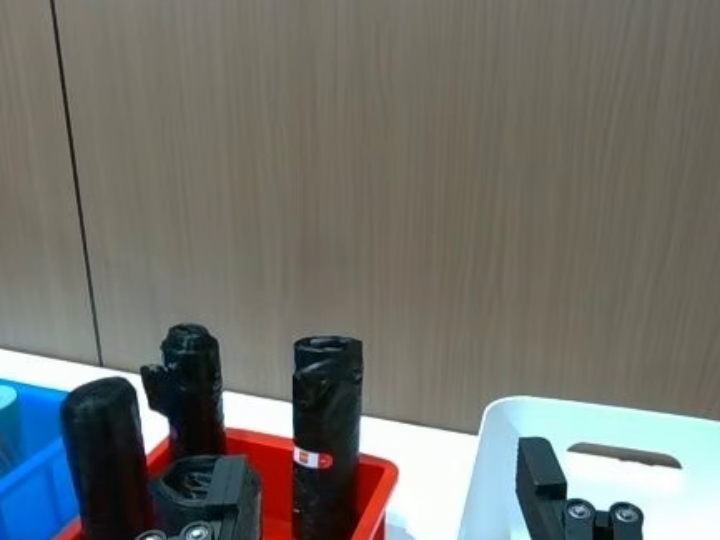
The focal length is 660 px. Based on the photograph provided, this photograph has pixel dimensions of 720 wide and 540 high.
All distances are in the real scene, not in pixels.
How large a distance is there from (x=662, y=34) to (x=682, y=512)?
343 millimetres

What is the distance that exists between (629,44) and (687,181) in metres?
0.115

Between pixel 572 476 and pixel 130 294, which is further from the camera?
pixel 130 294

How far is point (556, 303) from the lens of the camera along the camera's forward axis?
56.3 cm

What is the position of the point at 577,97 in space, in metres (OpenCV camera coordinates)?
(0.170, -0.135, 0.506)

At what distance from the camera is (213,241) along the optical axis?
656 millimetres

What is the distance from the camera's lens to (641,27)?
0.477m

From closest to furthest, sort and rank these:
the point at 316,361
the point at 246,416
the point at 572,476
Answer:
the point at 316,361 → the point at 572,476 → the point at 246,416

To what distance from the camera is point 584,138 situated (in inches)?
20.23

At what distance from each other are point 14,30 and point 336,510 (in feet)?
1.843

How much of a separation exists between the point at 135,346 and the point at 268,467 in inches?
12.01

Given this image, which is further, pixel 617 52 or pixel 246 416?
pixel 246 416

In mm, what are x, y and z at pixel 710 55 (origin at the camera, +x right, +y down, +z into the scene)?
(255, -156, 467)

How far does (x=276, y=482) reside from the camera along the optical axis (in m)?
0.494

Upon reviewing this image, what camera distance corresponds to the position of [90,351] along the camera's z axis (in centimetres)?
75.2

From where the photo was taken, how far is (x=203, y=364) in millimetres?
446

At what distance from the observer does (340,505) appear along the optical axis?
43.5 cm

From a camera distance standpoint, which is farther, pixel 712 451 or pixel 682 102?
pixel 682 102

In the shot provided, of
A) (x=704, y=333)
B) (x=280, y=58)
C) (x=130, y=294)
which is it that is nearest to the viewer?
(x=704, y=333)

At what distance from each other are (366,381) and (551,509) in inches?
20.13

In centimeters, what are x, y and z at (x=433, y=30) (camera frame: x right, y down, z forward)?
(5.9, -19.4, 52.6)

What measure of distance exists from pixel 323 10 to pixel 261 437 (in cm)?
35.3

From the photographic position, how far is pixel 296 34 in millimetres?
564
